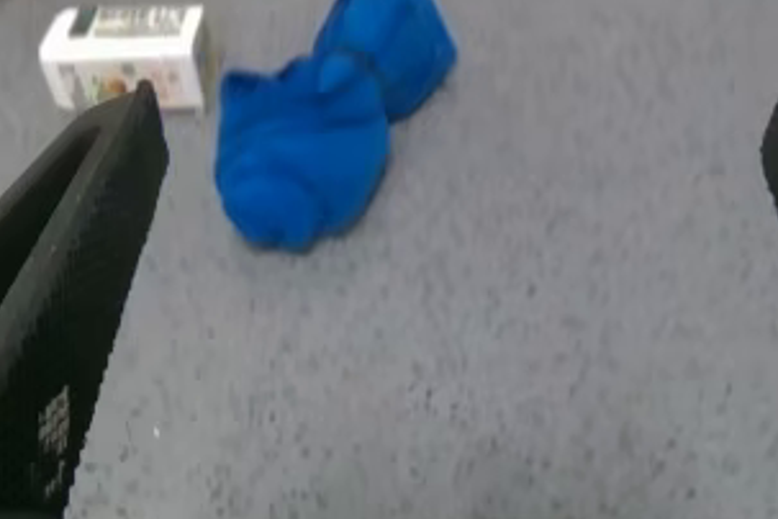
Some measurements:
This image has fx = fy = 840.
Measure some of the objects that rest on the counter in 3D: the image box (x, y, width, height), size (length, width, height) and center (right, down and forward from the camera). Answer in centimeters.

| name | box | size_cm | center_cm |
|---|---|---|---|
| blue cloth | [216, 57, 172, 195] | [7.3, 6.8, 5.6] | [-3.7, -4.0, 36.6] |

